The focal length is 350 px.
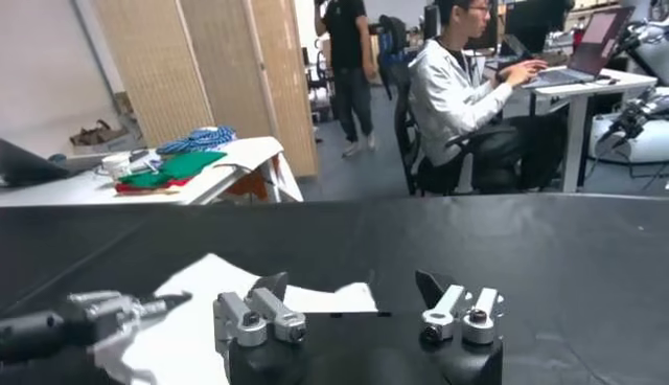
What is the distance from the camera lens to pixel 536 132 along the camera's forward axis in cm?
157.2

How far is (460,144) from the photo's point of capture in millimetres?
1546

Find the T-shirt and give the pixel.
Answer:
(210, 293)

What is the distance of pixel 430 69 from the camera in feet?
4.817

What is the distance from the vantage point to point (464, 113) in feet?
4.850
